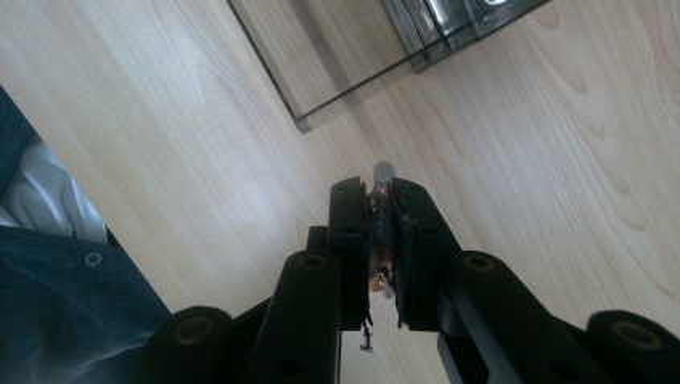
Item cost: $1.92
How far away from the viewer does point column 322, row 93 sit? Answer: Approximately 24.2 centimetres.
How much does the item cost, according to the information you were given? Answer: The item costs $1.92.
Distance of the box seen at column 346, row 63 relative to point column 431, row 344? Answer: My estimate is 23.0 centimetres.
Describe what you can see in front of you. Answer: A black two-fingered gripper is holding a small item with a translucent rounded end and some coppery and dark parts, above a pale wood-grain surface. A clear smoky container is at the top of the view. At the left edge there is dark teal fabric with a button, and some white fabric.
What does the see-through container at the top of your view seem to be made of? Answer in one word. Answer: Plastic
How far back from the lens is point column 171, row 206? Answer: Looks like 25.8 centimetres.
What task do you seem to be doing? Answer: I seem to be moving a small item held in the gripper, perhaps into or out of the clear container.
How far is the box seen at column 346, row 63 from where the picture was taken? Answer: About 23.8 centimetres from the camera.
